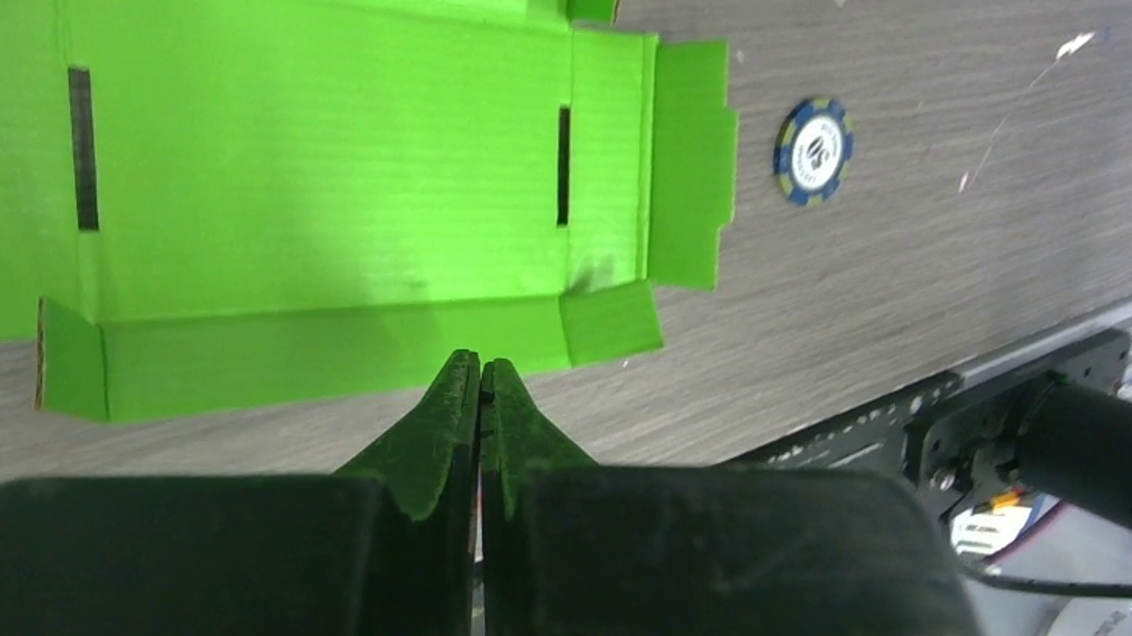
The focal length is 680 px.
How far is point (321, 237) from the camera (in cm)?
17.5
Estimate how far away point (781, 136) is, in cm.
24.3
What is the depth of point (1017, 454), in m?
0.359
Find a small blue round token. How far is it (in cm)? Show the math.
Pixel: (816, 142)
Endpoints: (792, 201), (835, 99)
Size in the image = sqrt((835 - 792)**2 + (201 - 99)**2) = 111 px
True size ~ 4.1 cm
Depth = focal length * true size / size in the image = 680 * 4.1 / 111 = 25.1 cm
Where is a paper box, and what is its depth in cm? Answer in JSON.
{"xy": [251, 153], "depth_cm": 16.3}
